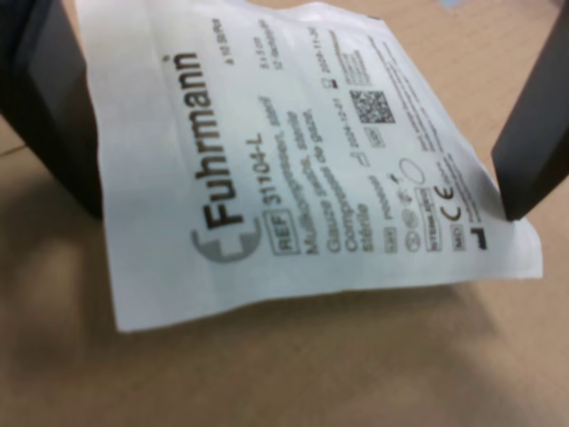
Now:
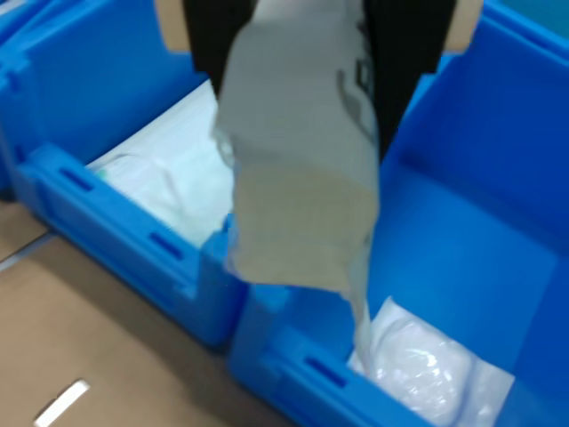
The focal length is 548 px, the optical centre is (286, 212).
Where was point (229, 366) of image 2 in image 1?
out of view
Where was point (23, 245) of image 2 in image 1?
out of view
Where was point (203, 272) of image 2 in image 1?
out of view
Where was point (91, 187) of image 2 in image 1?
out of view
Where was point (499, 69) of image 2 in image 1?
out of view
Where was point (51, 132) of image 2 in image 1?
out of view
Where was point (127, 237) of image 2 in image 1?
out of view
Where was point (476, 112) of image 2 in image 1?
out of view
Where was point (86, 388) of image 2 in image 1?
out of view
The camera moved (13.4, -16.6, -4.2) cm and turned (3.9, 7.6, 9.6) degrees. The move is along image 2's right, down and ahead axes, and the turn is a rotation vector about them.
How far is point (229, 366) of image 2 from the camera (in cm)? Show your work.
Match in image 1: out of view, so can't triangulate
Depth by eye: about 27.4 cm
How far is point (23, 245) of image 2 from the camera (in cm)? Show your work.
Match in image 1: out of view, so can't triangulate
Depth by eye: about 31.3 cm
